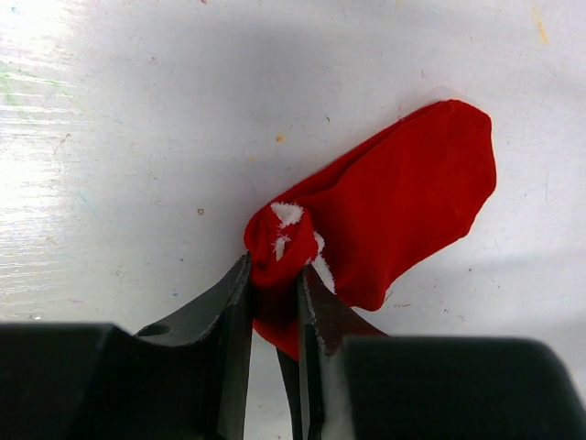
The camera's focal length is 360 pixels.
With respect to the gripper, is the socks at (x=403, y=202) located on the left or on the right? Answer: That's right.
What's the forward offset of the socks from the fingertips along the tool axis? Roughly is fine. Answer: The socks are 4 centimetres ahead.
